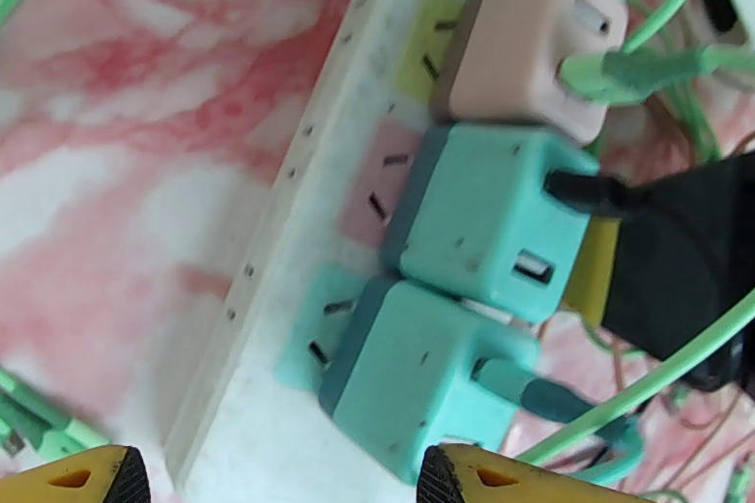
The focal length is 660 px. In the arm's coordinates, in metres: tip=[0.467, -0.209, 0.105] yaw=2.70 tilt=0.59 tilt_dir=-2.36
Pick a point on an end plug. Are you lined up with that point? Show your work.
End plug: pixel (423, 390)
Going straight down, the gripper lands at: (171, 333)
Gap right in the picture ≈ 0.045 m
Gap up in the picture ≈ -0.002 m
Picture right, in the arm's axes = (cos(yaw), sin(yaw)) = (cos(2.70), sin(2.70)) = (-0.904, 0.427)
Picture up, in the arm's axes = (-sin(yaw), cos(yaw)) = (-0.427, -0.904)
Move = gap right × picture right + gap up × picture up = 0.045 × (-0.904, 0.427) + (-0.002) × (-0.427, -0.904) = (-0.040, 0.021) m
New position = tip + move = (0.467, -0.209) + (-0.040, 0.021) = (0.427, -0.188) m
Distance to move = √((-0.040)² + 0.021²) = 0.045 m
Lined up (within 0.02 m)? 0.045 ≥ 0.02, so no
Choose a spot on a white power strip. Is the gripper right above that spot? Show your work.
White power strip: pixel (304, 178)
Going straight down, the gripper lands at: (171, 333)
Gap right in the picture ≈ 0.031 m
Gap up in the picture ≈ 0.044 m
Picture right, in the arm's axes = (cos(yaw), sin(yaw)) = (cos(2.70), sin(2.70)) = (-0.904, 0.427)
Picture up, in the arm's axes = (-sin(yaw), cos(yaw)) = (-0.427, -0.904)
Move = gap right × picture right + gap up × picture up = 0.031 × (-0.904, 0.427) + 0.044 × (-0.427, -0.904) = (-0.047, -0.027) m
New position = tip + move = (0.467, -0.209) + (-0.047, -0.027) = (0.420, -0.236) m
Distance to move = √((-0.047)² + (-0.027)²) = 0.054 m
Lined up (within 0.02 m)? 0.054 ≥ 0.02, so no
